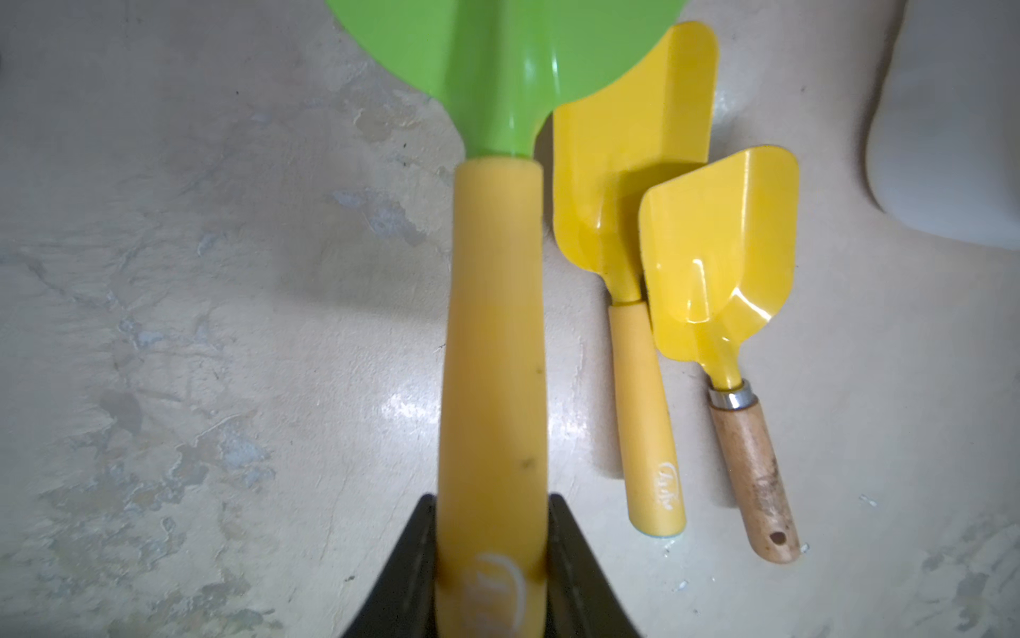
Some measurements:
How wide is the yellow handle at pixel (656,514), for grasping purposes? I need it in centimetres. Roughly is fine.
2 centimetres
